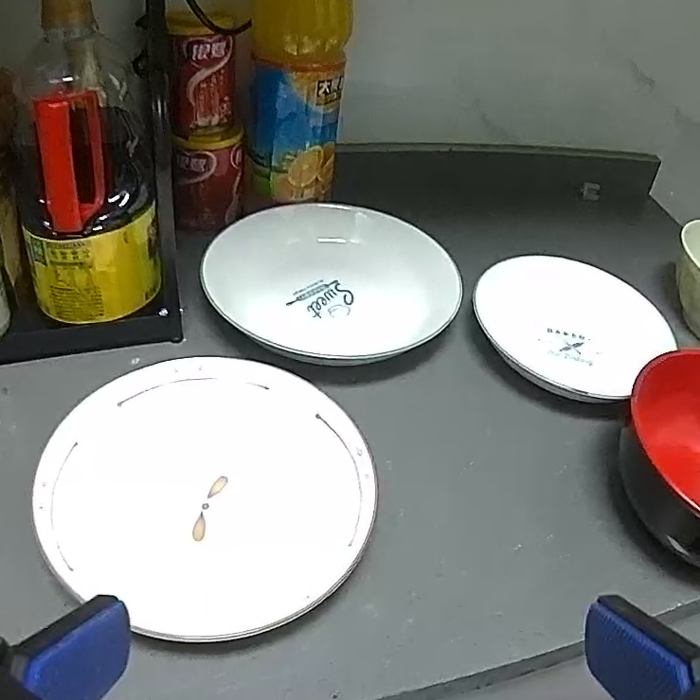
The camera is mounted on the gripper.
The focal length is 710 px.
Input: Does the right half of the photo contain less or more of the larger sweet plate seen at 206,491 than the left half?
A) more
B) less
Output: B) less
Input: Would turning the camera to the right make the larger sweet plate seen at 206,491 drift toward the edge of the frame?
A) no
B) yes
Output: B) yes
